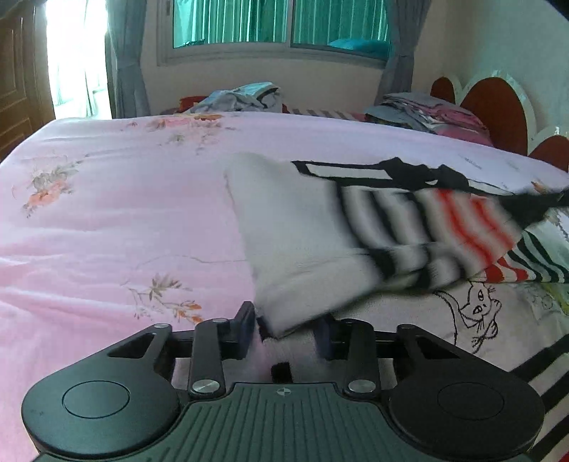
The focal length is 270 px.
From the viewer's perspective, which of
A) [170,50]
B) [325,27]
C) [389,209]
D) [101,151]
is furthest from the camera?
[325,27]

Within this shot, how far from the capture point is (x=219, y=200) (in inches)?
9.47

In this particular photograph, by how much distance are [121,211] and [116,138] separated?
228 millimetres

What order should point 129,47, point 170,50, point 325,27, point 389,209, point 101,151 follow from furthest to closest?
point 325,27
point 170,50
point 129,47
point 101,151
point 389,209

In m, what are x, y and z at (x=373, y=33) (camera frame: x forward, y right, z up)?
(1.585, 0.739, 1.765)

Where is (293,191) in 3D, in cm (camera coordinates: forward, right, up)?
(23.6, 0.7, 4.9)

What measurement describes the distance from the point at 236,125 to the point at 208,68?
143.3 cm

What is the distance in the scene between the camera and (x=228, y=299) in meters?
0.160

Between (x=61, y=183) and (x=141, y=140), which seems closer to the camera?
(x=61, y=183)

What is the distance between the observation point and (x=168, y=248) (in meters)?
0.191

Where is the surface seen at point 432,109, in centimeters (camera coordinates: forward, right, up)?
(96.4, 67.8, 62.8)

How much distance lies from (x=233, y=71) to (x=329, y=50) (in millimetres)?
679

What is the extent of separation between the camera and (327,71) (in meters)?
1.521

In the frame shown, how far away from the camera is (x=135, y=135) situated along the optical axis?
356 millimetres

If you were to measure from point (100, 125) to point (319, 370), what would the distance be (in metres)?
0.542

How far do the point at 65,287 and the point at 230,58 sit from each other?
1.765m

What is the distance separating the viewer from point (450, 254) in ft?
0.638

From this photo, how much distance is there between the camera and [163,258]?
0.182 m

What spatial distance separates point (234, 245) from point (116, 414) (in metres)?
0.159

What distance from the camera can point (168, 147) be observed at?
32.7 cm

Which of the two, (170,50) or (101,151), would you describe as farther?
(170,50)

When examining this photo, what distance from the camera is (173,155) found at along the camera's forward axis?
0.308m

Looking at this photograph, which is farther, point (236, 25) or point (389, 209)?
point (236, 25)
